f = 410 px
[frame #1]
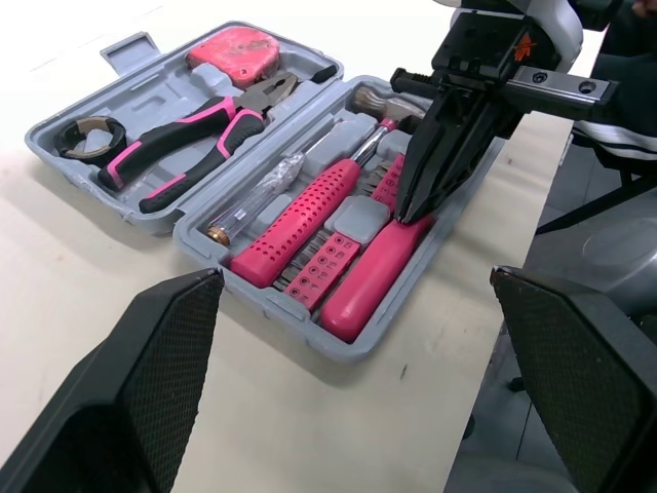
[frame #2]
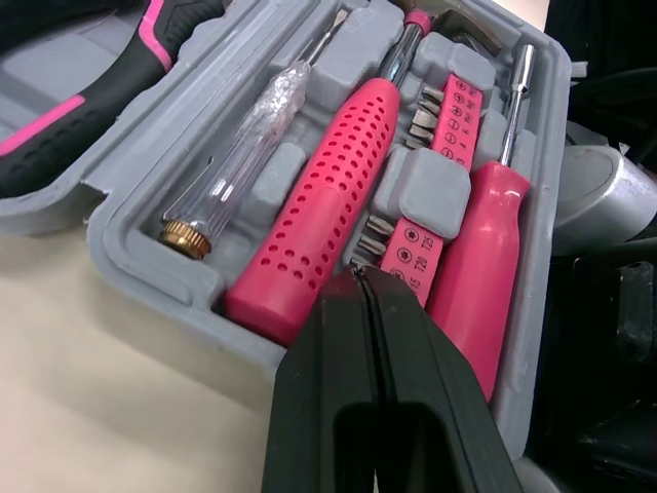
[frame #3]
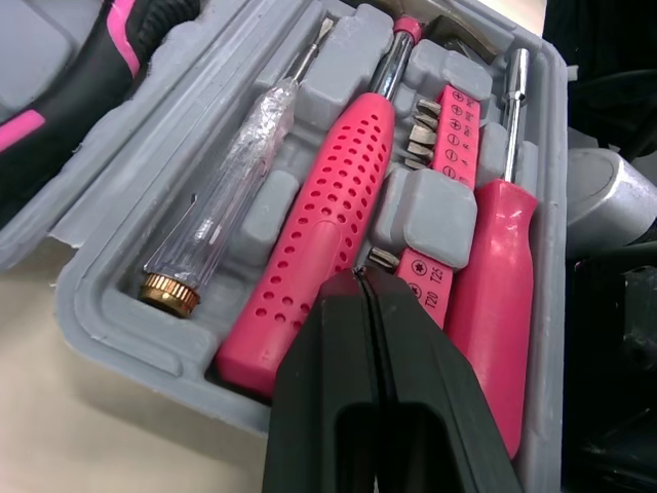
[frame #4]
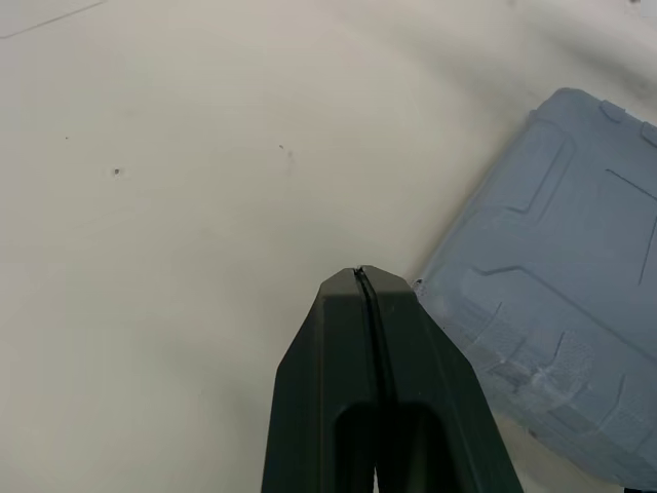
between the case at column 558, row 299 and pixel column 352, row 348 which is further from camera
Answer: case at column 558, row 299
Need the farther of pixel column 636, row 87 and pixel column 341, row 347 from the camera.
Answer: pixel column 636, row 87
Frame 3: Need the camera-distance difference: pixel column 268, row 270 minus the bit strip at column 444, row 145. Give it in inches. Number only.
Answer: -1.4
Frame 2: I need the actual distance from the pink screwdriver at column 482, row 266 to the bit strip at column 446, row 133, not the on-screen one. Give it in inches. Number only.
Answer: 2.1
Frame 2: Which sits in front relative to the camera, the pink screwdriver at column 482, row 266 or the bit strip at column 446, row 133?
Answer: pink screwdriver
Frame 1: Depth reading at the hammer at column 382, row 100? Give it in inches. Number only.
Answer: 11.6
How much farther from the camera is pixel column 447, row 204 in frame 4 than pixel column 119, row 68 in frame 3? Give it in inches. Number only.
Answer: 4.0
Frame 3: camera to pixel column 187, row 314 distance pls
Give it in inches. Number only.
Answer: 3.7
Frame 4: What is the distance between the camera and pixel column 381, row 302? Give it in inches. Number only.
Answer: 2.8
